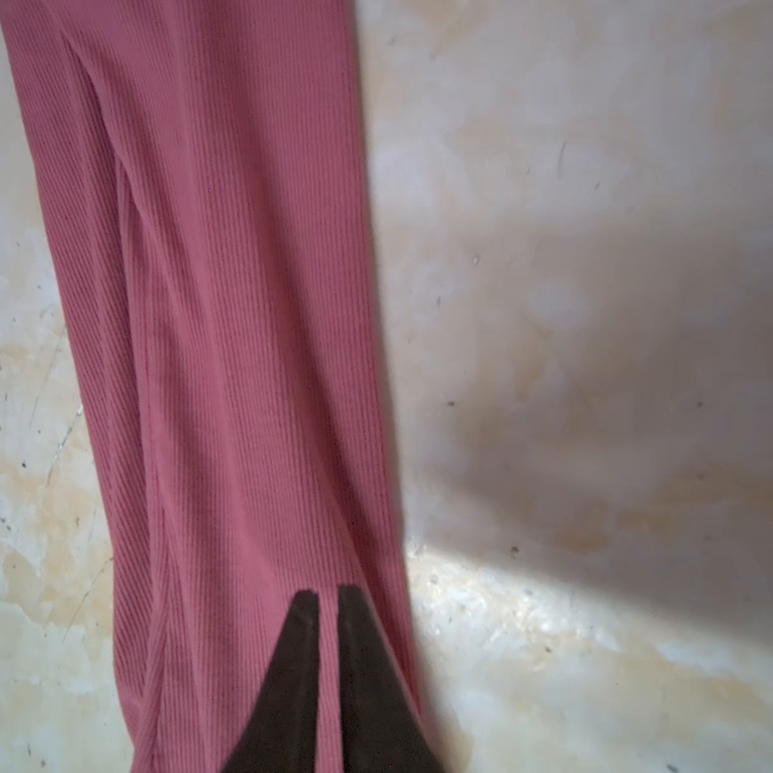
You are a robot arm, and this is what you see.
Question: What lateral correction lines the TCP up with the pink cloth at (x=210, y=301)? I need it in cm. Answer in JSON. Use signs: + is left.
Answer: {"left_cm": 3.7}

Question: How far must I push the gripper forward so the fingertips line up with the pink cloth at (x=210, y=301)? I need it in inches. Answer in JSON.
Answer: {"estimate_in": 3.1}

